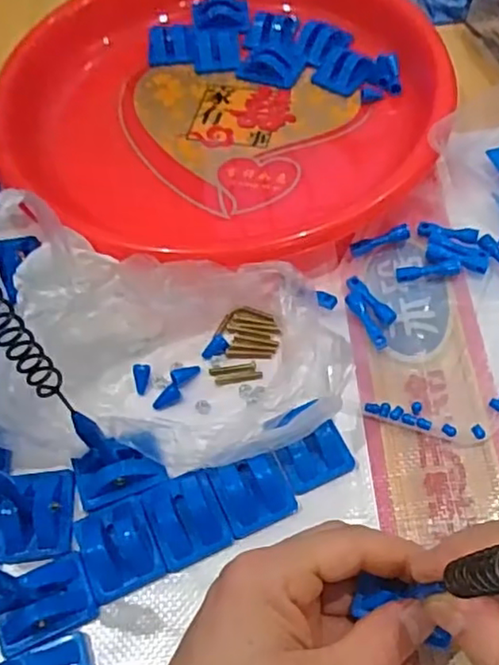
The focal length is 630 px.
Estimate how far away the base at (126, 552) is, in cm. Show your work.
Edges: (103, 509), (134, 591)
Physical size ≈ 4.1 cm
Size in pixels = √((134 - 103)² + (591 - 509)²) = 88 px
Distance from the camera = focal length × physical size / size in pixels = 630 × 4.1 / 88 = 29.4 cm
